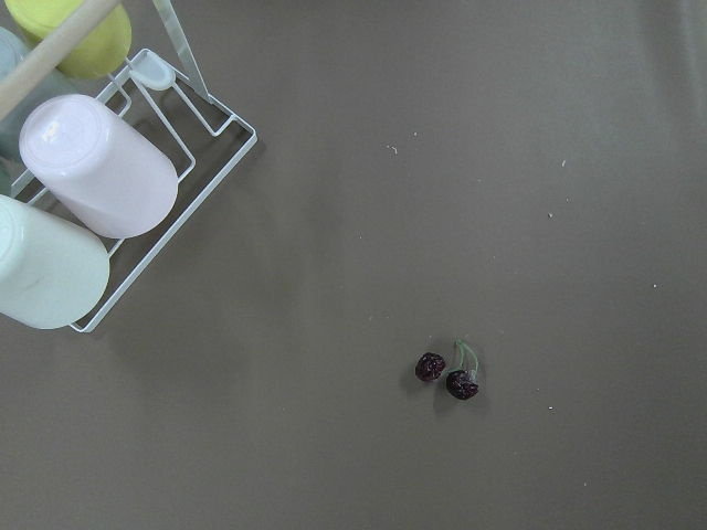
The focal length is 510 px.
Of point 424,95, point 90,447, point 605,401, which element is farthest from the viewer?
point 424,95

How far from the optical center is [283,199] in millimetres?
465

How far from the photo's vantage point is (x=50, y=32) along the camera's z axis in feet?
1.035

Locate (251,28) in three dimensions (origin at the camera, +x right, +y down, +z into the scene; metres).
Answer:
(-0.098, -0.230, 0.492)

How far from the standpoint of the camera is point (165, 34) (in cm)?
48.2

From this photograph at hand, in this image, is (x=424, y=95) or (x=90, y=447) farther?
(x=424, y=95)

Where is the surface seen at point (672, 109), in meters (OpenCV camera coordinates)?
(0.320, -0.159, 0.515)

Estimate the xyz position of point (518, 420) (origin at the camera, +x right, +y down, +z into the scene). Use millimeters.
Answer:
(144, 133, 449)

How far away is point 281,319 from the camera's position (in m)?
0.447

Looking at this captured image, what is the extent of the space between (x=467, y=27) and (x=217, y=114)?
26.2cm

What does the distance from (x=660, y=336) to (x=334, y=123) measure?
0.361 m

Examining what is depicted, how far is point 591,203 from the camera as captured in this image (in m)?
0.490

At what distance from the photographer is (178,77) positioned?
1.555 feet

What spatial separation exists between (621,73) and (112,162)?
48.4cm

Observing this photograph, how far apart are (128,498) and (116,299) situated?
0.161 meters

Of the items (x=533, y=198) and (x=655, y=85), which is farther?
(x=655, y=85)

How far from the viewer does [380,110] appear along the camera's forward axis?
1.602ft

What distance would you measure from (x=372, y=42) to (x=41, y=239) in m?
0.349

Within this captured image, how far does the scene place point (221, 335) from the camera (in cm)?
44.0

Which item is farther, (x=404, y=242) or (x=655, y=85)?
(x=655, y=85)

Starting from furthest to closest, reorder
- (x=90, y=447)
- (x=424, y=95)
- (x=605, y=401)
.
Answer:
(x=424, y=95) → (x=605, y=401) → (x=90, y=447)

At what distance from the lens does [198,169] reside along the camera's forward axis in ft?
1.518

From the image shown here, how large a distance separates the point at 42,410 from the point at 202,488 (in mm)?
145
